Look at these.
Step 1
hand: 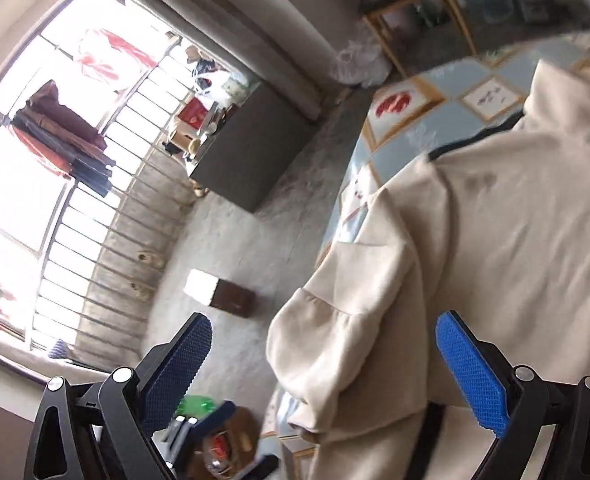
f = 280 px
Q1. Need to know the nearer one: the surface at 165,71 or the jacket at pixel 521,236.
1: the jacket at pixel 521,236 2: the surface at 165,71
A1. 1

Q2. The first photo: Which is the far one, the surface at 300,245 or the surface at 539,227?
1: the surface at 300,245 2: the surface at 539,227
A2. 1

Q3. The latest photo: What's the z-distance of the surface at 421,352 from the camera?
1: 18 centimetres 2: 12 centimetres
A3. 1

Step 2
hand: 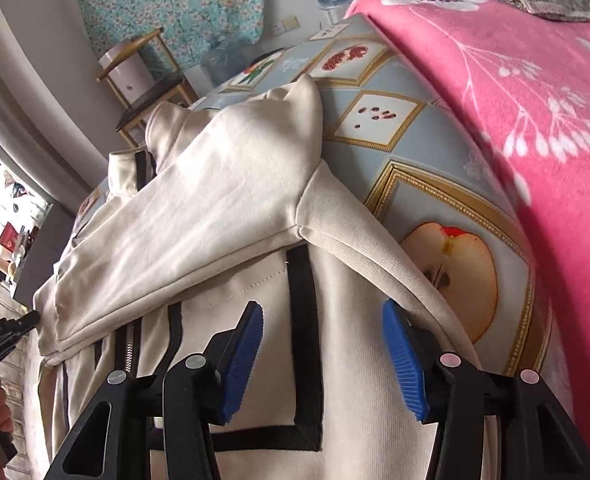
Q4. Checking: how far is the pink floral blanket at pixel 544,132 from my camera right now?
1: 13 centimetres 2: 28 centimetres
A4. 1

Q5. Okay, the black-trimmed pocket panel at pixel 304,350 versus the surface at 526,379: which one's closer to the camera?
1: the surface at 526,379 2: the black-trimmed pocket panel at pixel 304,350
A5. 1

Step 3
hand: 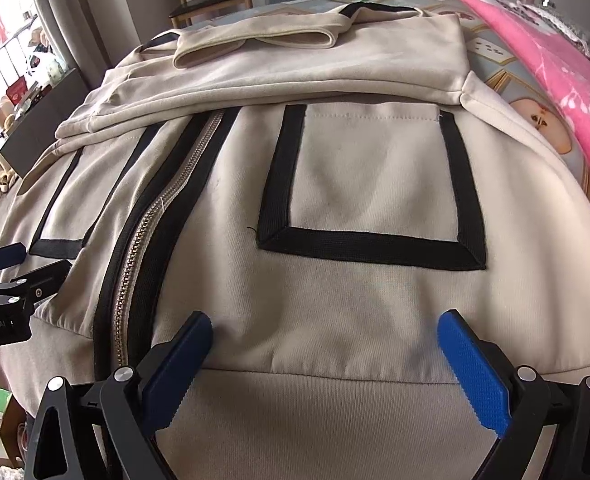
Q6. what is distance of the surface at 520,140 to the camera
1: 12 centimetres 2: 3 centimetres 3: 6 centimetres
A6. 1

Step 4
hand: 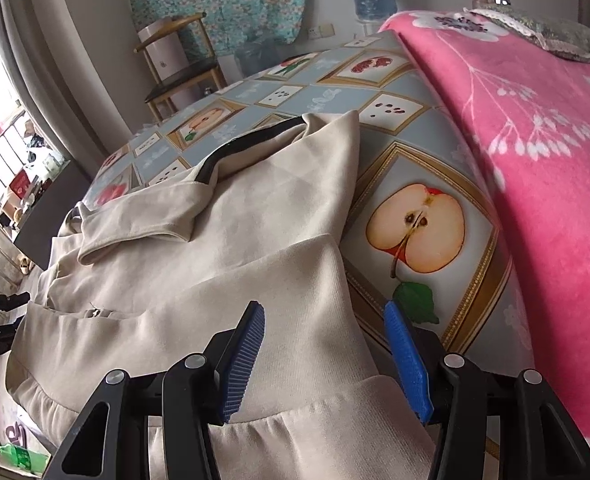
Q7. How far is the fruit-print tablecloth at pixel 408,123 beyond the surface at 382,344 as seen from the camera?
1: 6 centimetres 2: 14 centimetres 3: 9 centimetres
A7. 3

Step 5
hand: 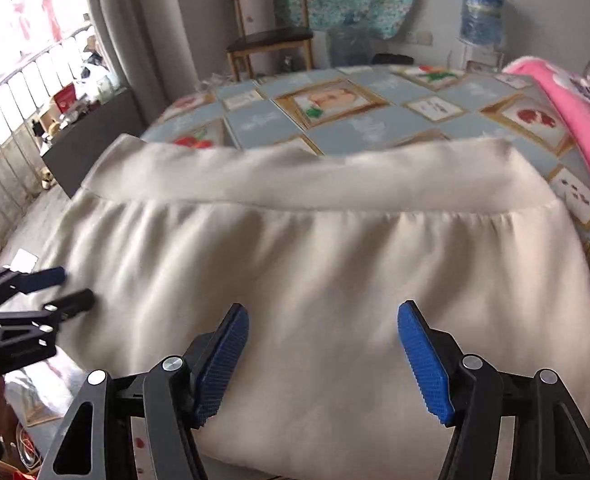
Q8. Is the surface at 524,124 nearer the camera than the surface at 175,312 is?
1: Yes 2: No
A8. 2

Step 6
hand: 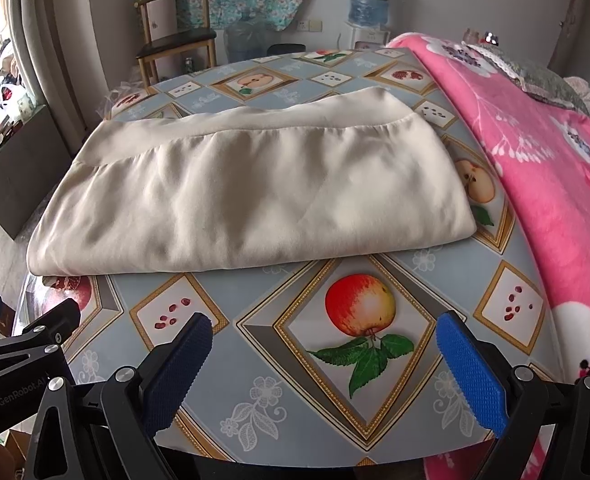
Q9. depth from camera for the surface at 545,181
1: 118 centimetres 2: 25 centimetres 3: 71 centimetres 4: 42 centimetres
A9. 2

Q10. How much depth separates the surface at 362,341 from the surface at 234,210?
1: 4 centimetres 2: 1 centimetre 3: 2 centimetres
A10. 1

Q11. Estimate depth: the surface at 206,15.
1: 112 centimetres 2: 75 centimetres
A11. 1

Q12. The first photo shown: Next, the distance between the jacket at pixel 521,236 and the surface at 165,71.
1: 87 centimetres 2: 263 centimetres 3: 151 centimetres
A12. 2

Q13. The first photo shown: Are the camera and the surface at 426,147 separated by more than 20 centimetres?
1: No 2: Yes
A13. 2

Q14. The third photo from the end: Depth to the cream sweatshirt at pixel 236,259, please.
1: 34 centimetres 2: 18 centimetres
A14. 2

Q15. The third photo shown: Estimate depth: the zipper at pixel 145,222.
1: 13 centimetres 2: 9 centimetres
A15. 1

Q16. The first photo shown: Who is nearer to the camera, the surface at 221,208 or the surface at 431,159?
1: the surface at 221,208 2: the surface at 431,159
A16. 2

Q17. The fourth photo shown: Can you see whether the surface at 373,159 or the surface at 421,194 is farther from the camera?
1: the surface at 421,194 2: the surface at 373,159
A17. 2

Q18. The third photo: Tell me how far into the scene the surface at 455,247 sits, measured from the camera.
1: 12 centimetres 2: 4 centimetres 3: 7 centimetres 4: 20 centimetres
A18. 1

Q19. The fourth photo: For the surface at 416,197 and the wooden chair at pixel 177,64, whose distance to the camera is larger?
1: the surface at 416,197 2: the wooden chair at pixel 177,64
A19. 2

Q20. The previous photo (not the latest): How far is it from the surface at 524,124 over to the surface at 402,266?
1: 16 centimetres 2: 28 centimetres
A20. 2

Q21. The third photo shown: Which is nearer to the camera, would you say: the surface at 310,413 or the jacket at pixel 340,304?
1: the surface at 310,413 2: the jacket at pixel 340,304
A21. 1

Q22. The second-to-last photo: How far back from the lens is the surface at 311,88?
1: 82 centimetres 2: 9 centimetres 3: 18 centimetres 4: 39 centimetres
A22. 4

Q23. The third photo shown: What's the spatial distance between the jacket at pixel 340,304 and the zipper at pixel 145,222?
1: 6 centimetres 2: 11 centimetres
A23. 2

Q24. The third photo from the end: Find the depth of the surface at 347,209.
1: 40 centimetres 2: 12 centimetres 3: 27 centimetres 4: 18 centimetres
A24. 4

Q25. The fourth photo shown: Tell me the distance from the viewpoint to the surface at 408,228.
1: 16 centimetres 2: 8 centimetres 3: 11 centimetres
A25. 1

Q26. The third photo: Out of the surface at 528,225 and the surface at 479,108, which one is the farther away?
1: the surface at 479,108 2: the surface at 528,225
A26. 1

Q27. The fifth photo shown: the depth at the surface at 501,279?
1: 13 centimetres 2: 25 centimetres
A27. 1

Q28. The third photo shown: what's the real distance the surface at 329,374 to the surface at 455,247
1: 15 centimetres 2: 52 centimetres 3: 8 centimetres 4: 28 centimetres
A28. 3

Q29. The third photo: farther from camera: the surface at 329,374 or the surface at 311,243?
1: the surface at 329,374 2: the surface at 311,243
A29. 2

